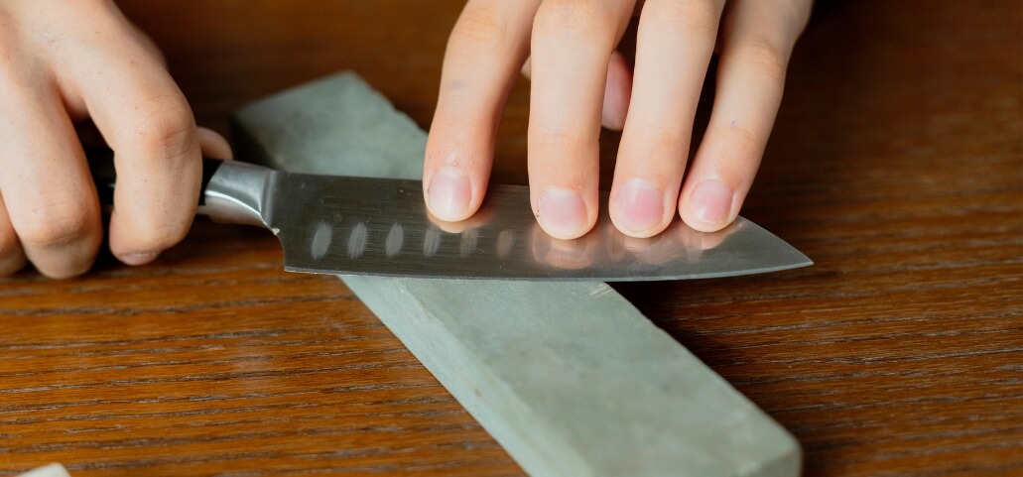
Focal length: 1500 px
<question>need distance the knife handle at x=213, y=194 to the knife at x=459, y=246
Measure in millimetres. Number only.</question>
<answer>67</answer>
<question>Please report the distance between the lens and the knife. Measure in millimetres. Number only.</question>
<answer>347</answer>
